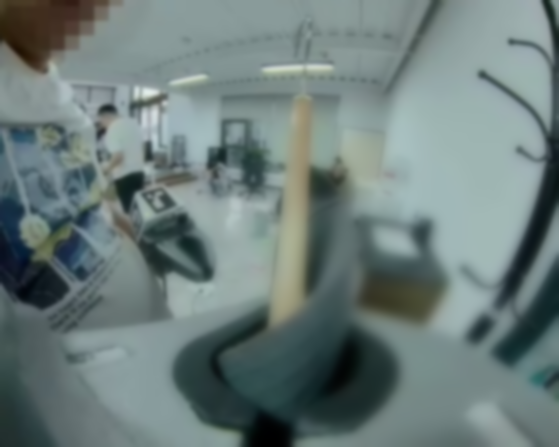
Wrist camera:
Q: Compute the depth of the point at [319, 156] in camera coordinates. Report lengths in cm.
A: 401
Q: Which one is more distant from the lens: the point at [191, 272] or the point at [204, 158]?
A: point at [204, 158]
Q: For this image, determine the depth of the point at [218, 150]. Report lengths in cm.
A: 461
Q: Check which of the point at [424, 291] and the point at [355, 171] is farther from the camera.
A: point at [355, 171]
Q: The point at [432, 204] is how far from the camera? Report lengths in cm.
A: 109
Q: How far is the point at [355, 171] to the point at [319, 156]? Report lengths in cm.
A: 96
